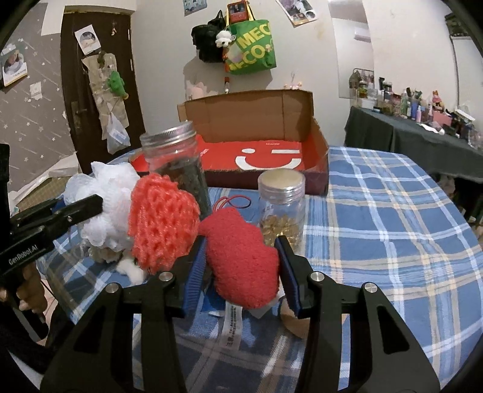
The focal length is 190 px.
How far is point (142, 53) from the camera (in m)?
1.210
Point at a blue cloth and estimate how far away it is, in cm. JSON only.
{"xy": [385, 225], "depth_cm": 17.8}
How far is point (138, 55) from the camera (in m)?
1.228
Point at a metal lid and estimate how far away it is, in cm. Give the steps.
Location: (280, 186)
Opposite edges: (258, 186), (305, 186)
Size in pixels = 305 − 258 = 47 px
True size ≈ 3.8 cm
Depth = focal length × true size / size in pixels = 190 × 3.8 / 47 = 15.4 cm
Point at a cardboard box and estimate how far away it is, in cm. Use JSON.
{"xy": [264, 115], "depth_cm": 45.5}
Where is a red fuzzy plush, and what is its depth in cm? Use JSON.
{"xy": [244, 265], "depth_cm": 9.6}
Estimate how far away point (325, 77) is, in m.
1.020
